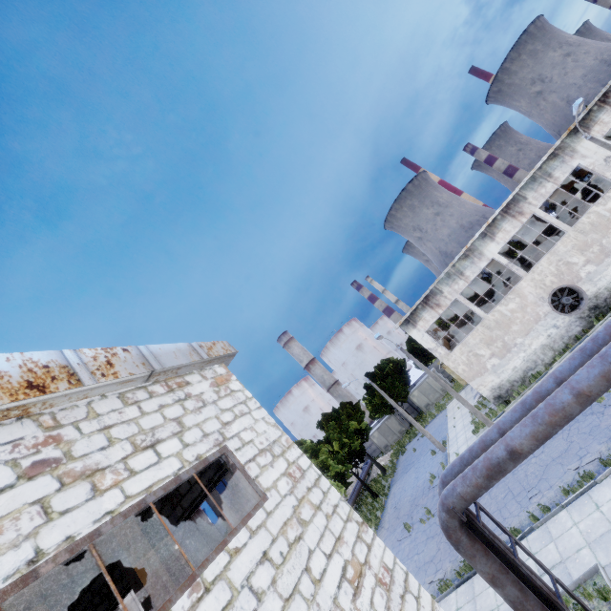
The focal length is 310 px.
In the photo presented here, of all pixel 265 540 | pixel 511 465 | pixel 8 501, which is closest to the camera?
pixel 8 501

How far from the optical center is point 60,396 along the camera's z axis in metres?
3.75

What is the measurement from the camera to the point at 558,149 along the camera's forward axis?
22172 mm

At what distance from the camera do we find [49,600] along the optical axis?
8.55 meters

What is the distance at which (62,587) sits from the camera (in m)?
8.29

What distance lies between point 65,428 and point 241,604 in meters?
2.84

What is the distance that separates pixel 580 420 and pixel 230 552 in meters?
18.6

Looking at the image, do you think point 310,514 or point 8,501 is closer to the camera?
point 8,501

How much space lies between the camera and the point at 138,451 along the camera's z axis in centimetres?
400

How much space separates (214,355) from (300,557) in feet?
11.9

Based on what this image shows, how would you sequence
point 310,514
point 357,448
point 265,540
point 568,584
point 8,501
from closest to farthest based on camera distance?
point 8,501
point 265,540
point 310,514
point 568,584
point 357,448

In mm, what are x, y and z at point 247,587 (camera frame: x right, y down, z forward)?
(-660, 3225, 3492)

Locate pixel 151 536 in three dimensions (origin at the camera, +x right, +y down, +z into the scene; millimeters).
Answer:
(-3639, 5442, 7211)

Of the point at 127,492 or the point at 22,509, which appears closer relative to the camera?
the point at 22,509

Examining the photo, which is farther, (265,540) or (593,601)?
(593,601)

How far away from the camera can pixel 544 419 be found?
6734mm

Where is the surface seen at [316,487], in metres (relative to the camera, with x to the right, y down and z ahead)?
(0.19, 3.22, 5.41)

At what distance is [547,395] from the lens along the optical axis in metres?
7.53

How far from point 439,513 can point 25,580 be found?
8212 millimetres

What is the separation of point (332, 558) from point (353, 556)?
1.54ft

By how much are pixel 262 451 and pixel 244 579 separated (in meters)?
1.89

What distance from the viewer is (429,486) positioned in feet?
78.8

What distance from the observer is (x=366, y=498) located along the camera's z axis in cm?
3603
